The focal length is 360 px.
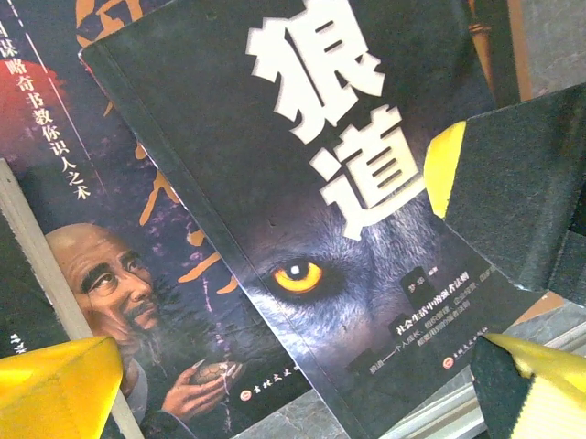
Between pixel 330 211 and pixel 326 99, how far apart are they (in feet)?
0.152

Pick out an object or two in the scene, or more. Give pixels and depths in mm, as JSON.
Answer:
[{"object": "bearded-man book", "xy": [119, 274], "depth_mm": 140}, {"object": "wolf book", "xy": [302, 210], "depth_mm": 151}, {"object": "black padded block", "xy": [513, 184], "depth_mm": 105}]

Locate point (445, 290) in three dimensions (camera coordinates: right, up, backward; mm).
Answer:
(82, -37, -187)

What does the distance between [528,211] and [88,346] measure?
12.1 centimetres

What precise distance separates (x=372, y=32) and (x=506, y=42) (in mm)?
89

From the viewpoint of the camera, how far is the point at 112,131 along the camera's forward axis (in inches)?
5.02

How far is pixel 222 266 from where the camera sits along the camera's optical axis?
0.152 metres

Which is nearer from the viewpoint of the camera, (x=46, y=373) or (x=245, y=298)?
(x=46, y=373)

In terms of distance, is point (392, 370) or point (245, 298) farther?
point (392, 370)

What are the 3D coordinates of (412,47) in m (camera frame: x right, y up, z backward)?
(0.054, 0.075, -0.155)

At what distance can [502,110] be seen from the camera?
106 millimetres

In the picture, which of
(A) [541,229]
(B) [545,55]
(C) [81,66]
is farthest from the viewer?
(B) [545,55]

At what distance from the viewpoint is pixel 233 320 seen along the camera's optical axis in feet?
0.519

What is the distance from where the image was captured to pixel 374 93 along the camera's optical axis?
0.498 ft

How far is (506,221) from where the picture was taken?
0.353 feet

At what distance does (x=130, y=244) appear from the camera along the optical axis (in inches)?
5.45

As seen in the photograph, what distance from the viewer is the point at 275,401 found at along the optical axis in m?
0.174

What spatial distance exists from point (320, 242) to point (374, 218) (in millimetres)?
28
